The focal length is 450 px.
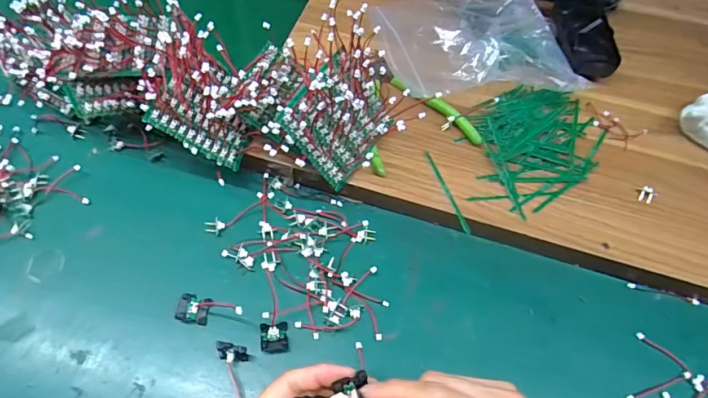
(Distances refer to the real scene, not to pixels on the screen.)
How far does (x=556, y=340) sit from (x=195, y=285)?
11.56 inches

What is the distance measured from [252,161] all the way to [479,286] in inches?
9.19

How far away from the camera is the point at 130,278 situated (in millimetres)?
359

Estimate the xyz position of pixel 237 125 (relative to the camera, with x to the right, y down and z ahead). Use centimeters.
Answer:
(-10.0, -6.2, 38.3)

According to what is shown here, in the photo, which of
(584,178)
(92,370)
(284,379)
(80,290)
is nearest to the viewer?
(284,379)

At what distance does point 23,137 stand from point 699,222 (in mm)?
614

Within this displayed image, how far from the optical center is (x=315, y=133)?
1.180 ft

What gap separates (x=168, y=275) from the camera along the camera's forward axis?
1.185 ft

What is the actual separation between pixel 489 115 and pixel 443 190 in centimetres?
9.9

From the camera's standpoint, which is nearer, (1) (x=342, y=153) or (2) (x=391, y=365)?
(2) (x=391, y=365)

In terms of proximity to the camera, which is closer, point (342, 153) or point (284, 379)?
point (284, 379)

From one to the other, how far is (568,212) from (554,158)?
0.055m

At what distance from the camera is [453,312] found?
36.7cm

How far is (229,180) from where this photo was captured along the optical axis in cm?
40.9

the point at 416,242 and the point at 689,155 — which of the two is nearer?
the point at 416,242

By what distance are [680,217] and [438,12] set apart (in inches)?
11.95

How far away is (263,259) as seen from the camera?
0.373 m

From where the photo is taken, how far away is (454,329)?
0.360 m

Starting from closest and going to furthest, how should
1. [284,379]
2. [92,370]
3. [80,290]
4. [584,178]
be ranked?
[284,379] < [92,370] < [80,290] < [584,178]

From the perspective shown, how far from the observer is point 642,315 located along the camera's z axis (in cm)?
37.4

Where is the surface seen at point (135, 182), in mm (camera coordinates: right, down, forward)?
(-199, -14, 402)

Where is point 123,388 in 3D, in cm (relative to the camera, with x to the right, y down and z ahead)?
(-16.7, 13.7, 31.7)

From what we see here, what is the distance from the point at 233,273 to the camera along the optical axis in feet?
1.202
